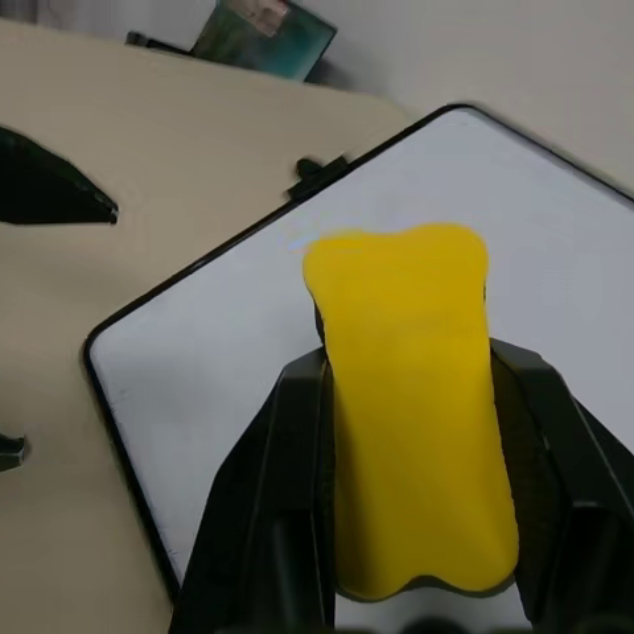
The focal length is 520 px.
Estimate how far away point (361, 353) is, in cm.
9.0
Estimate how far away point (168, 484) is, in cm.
16.1
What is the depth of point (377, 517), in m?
0.081
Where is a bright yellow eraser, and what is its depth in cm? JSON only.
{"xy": [424, 509], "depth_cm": 8.0}
